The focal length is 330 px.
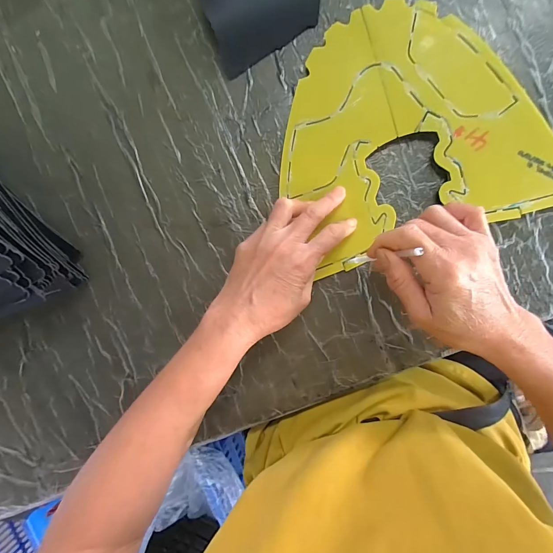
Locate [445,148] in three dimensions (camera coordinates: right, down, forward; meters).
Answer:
(0.156, -0.118, 0.294)

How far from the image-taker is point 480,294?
215 millimetres

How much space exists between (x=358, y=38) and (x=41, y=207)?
370 millimetres

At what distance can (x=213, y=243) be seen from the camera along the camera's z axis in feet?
1.150

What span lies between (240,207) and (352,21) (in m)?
0.198

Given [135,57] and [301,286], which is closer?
[301,286]

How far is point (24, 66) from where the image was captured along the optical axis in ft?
1.198

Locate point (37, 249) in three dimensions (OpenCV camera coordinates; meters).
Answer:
(-0.226, -0.026, 0.329)

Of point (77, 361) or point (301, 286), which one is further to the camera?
point (77, 361)

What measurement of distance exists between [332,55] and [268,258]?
0.200 m

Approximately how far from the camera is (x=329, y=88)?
1.012 feet

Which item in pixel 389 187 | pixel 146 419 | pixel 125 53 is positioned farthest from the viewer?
pixel 125 53

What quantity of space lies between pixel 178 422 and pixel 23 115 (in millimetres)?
361

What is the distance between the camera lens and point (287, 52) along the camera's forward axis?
1.058 ft

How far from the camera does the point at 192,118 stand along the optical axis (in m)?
0.343

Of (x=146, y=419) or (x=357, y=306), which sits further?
(x=357, y=306)

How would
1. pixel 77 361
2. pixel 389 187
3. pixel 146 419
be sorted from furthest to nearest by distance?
1. pixel 77 361
2. pixel 389 187
3. pixel 146 419

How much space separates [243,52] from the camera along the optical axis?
326mm

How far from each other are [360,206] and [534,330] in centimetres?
17.8

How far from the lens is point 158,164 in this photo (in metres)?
0.353

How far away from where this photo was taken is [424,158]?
1.013 ft

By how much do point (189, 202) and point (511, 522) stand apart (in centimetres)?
35.4

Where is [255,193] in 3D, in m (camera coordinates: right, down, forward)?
(-0.021, -0.085, 0.341)
